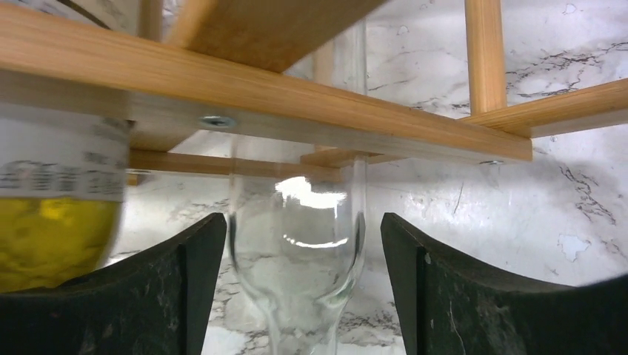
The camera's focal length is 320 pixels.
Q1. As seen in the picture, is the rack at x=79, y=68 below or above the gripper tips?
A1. above

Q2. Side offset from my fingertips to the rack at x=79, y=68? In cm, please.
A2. 2.8 to the left

